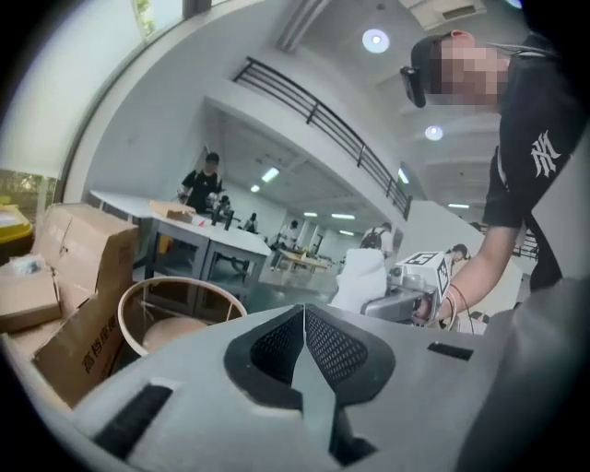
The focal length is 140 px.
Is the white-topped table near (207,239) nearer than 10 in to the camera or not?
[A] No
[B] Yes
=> [A] No
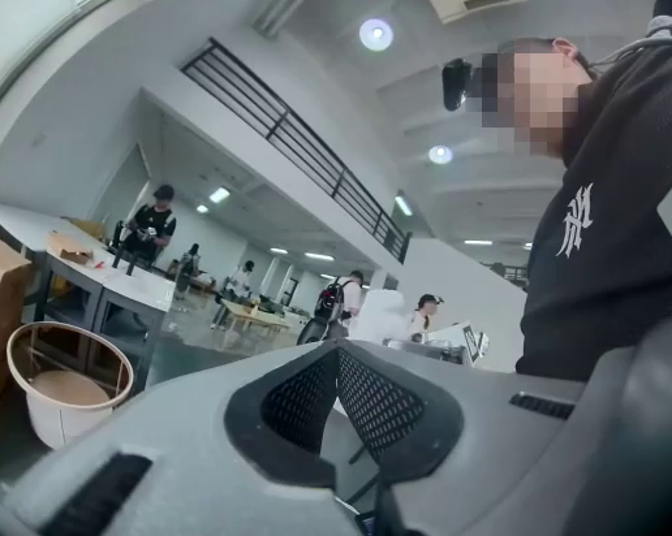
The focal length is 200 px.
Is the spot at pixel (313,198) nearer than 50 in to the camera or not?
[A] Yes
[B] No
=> [B] No
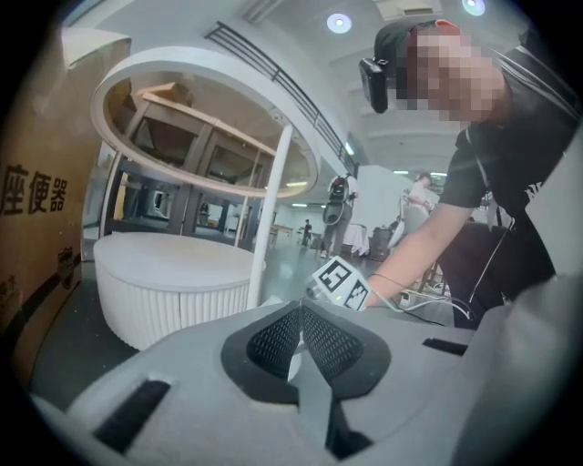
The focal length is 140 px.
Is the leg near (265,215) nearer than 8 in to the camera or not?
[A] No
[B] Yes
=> [B] Yes
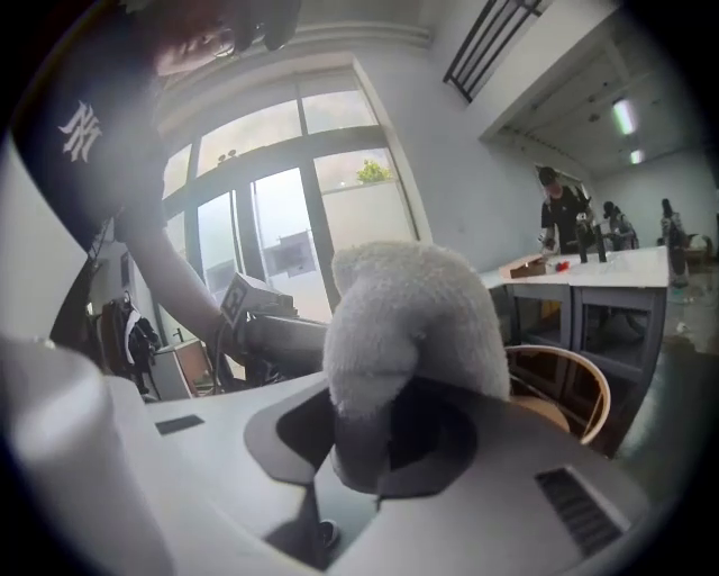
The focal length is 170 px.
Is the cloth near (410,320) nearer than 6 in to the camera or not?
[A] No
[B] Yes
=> [B] Yes
